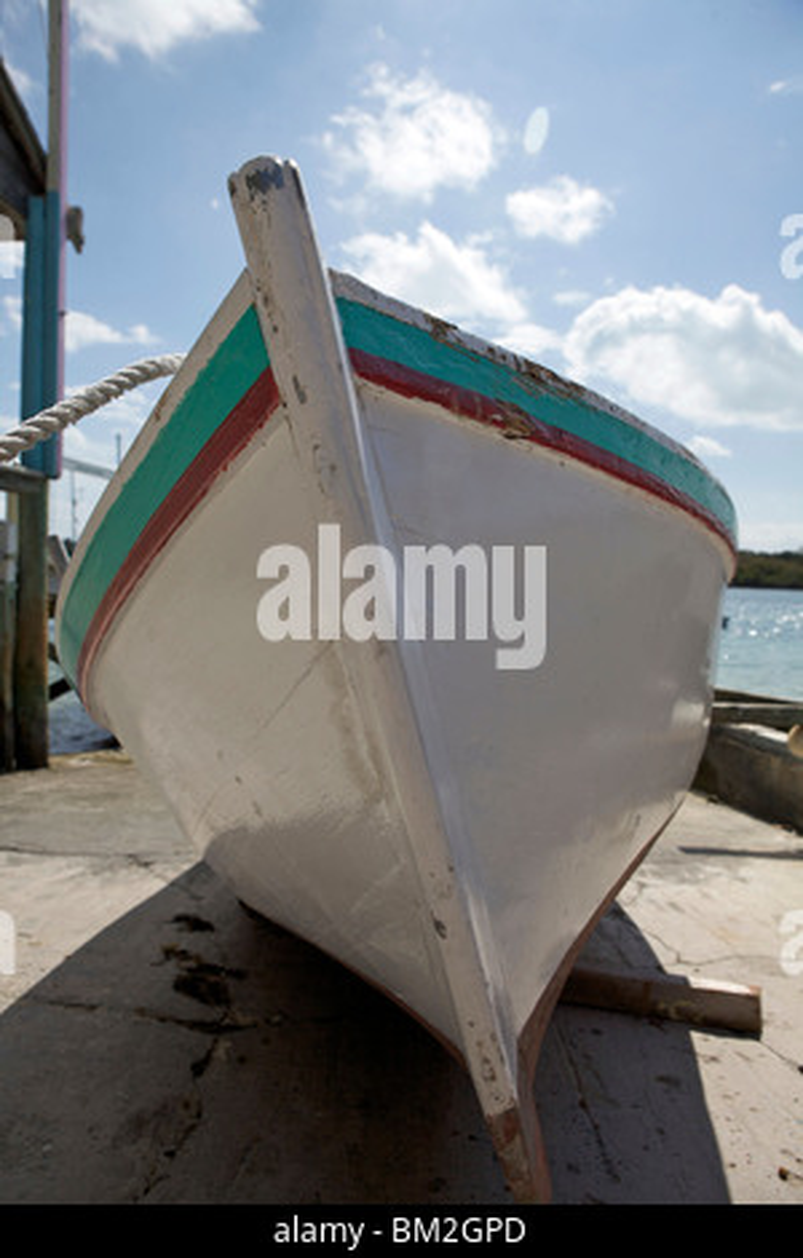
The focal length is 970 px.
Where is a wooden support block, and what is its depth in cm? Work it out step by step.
Location: (667, 997)
Opposite edges: (568, 983), (761, 1015)
Size in the image = sqrt((761 - 568)^2 + (1015 - 983)^2) = 196 px
Physical size: about 33.5 cm
Depth = focal length * physical size / size in the image = 970 * 33.5 / 196 = 165.8 cm
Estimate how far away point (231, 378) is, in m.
1.068
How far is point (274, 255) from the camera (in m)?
0.984
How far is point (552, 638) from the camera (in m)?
1.231
